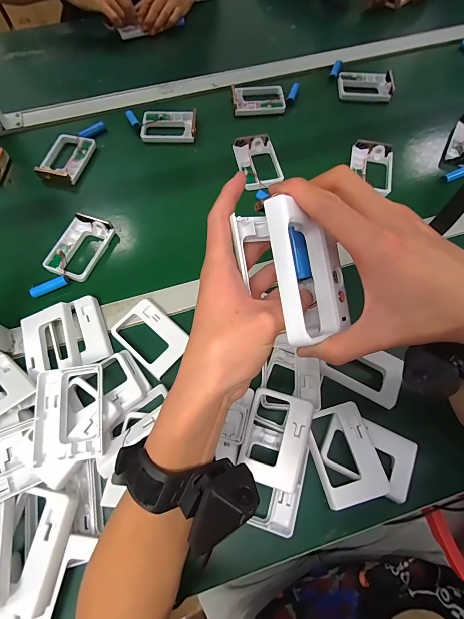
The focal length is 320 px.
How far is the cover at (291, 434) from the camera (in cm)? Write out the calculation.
Opposite edges: (288, 395), (264, 485)
Real size ≈ 10.0 cm
Size in pixels = sqrt((288 - 264)^2 + (485 - 395)^2) = 93 px
Distance = focal length * real size / size in pixels = 320 * 10.0 / 93 = 34.4 cm
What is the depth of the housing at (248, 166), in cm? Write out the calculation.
Opposite edges: (248, 136), (266, 188)
Real size ≈ 9.3 cm
Size in pixels = sqrt((266 - 248)^2 + (188 - 136)^2) = 55 px
Distance = focal length * real size / size in pixels = 320 * 9.3 / 55 = 54.1 cm
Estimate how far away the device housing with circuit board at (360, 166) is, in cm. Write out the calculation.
Opposite edges: (384, 143), (384, 196)
Real size ≈ 8.7 cm
Size in pixels = 196 - 143 = 53 px
Distance = focal length * real size / size in pixels = 320 * 8.7 / 53 = 52.5 cm
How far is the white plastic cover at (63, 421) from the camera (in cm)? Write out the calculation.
Opposite edges: (68, 367), (68, 459)
Real size ≈ 9.6 cm
Size in pixels = 459 - 367 = 92 px
Distance = focal length * real size / size in pixels = 320 * 9.6 / 92 = 33.4 cm
